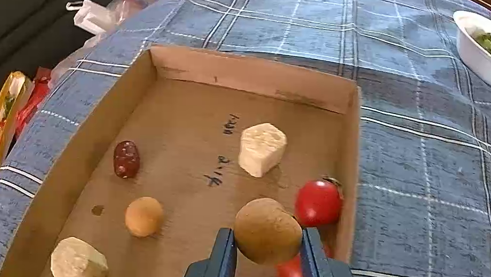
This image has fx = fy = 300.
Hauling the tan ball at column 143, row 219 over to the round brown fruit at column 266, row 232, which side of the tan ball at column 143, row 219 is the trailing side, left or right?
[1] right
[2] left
2
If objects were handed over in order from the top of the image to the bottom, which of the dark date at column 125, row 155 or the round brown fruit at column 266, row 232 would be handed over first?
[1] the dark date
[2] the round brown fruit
1
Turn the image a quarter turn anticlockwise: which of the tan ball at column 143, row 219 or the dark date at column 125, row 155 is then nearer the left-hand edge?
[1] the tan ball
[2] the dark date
2
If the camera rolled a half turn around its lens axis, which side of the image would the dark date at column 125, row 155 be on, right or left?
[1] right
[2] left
1
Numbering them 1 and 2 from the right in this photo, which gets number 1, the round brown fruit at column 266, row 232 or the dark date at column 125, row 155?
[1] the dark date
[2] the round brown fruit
2
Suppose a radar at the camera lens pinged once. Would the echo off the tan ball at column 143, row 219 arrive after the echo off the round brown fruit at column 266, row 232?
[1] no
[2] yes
2
